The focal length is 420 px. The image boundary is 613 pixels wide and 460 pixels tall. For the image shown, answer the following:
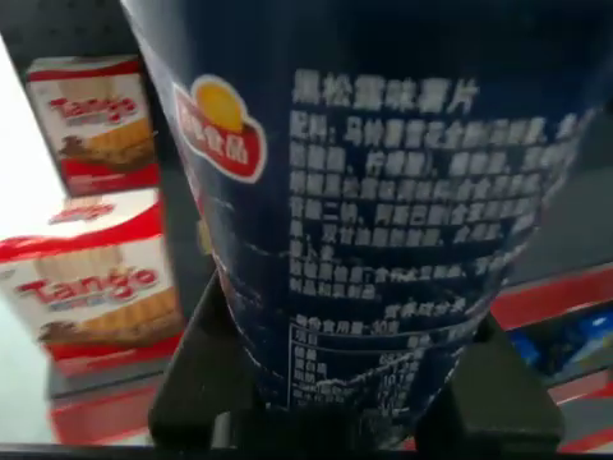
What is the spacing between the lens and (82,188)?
0.463 meters

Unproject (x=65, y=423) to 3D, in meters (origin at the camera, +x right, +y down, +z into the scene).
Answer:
(-0.186, 0.150, 0.319)

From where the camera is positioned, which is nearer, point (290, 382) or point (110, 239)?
point (290, 382)

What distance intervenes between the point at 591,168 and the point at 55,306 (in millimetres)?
722

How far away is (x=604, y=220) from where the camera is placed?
0.550m

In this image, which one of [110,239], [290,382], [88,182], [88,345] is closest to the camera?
[290,382]

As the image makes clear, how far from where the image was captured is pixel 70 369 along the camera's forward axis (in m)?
0.324

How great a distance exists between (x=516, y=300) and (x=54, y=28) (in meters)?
0.534

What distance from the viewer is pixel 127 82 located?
1.337 feet

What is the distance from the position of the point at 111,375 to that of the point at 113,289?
0.319ft

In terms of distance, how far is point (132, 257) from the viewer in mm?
265

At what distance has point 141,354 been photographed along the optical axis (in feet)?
1.111

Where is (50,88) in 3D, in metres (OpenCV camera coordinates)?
(-0.239, -0.132, 0.389)

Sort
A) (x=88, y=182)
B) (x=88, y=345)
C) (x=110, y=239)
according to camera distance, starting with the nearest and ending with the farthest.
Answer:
1. (x=110, y=239)
2. (x=88, y=345)
3. (x=88, y=182)

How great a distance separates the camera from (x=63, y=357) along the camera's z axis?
0.313 metres

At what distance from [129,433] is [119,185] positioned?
263 millimetres

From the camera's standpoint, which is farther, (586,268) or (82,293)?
(586,268)

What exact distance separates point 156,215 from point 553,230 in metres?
0.471

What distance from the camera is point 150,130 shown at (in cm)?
44.8

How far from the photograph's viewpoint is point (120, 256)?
0.855ft

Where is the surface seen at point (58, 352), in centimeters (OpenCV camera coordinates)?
(-18.4, 9.0, 30.6)

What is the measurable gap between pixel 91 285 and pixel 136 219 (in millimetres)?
53

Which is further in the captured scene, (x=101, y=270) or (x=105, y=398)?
(x=105, y=398)
